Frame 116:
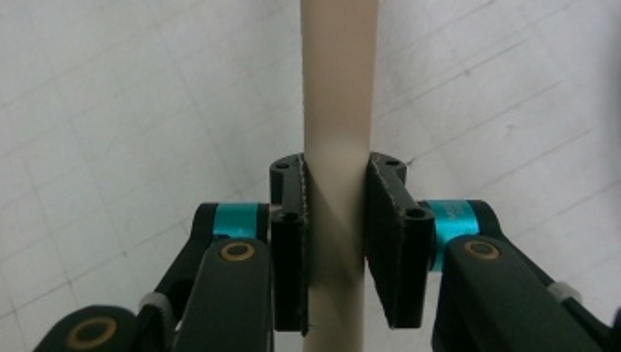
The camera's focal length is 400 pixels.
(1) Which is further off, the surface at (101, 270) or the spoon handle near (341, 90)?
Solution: surface at (101, 270)
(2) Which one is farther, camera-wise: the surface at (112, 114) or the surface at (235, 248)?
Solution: surface at (112, 114)
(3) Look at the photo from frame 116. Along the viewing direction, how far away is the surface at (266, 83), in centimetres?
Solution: 15.1
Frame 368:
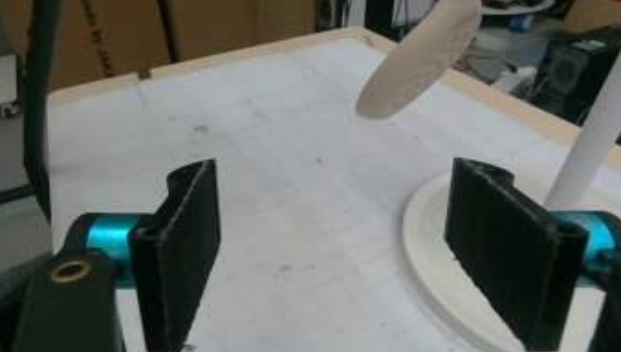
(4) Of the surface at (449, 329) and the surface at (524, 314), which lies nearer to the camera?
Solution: surface at (524, 314)
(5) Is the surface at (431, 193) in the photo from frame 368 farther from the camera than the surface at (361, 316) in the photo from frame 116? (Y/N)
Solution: Y
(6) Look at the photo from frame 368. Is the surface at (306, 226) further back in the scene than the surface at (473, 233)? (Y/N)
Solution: Y
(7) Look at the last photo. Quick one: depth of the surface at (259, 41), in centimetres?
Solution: 212.9
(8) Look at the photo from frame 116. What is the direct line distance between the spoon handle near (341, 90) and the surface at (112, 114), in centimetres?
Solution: 11.1
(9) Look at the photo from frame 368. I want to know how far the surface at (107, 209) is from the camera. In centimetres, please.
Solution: 36.6
